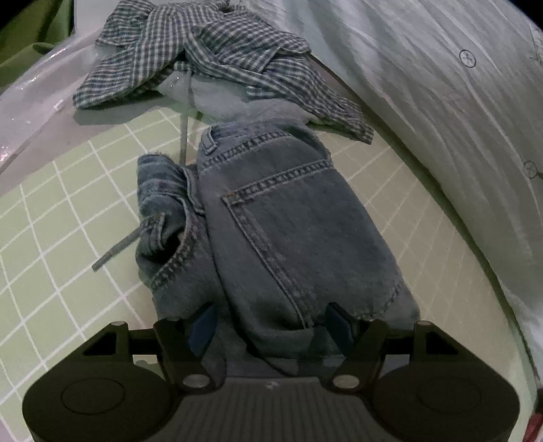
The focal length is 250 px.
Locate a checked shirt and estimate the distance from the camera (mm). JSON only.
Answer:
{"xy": [217, 54], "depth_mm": 239}

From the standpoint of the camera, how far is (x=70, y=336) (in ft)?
0.434

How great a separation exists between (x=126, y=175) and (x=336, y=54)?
0.404 meters

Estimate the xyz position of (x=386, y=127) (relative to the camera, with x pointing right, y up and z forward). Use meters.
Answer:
(0.227, 0.199, 0.415)

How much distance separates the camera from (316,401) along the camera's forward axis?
0.049 metres

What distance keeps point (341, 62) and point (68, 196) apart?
457 mm

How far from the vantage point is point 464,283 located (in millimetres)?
300

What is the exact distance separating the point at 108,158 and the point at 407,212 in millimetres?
374

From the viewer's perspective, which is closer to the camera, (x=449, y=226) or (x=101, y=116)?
(x=101, y=116)

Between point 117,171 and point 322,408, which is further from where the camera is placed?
point 117,171

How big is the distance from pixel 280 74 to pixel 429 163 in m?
0.273

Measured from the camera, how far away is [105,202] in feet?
0.617

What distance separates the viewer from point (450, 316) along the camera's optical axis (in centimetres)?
26.0

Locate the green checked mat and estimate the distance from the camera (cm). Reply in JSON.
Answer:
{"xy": [51, 238], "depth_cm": 15.6}

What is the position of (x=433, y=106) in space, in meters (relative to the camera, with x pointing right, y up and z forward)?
(0.245, 0.183, 0.278)

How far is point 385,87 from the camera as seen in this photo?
328 millimetres

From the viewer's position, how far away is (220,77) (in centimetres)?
24.3

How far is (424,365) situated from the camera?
0.054 m

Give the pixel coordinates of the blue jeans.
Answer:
(288,218)

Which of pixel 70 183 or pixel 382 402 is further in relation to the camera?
pixel 70 183
